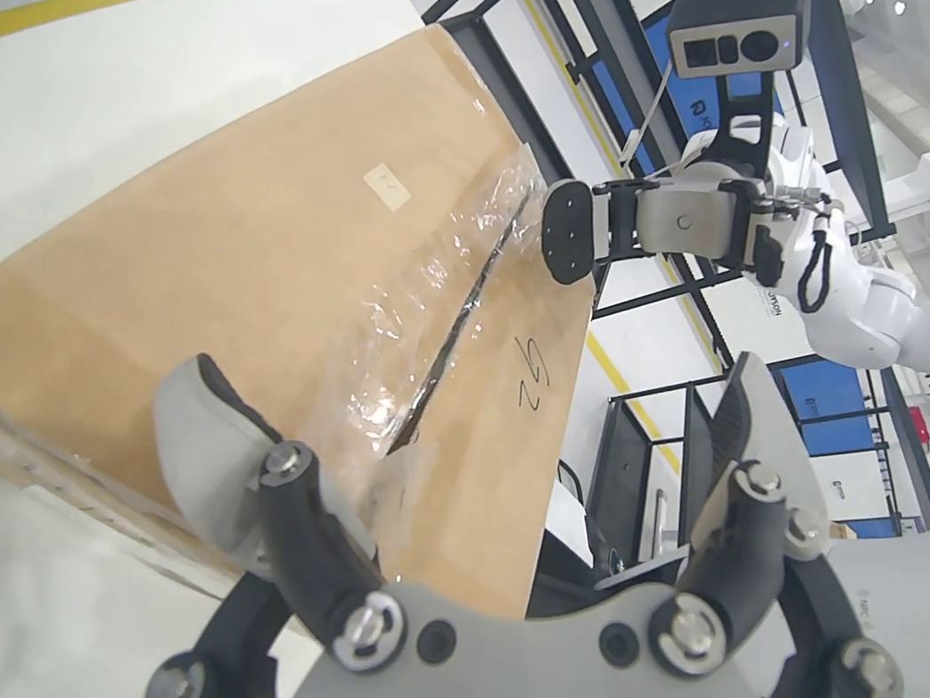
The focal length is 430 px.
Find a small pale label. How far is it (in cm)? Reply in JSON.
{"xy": [382, 181], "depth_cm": 19.8}
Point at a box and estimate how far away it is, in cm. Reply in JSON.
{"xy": [168, 270], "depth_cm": 11.7}
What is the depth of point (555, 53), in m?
2.642
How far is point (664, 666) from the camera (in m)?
0.052
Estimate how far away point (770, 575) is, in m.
0.068
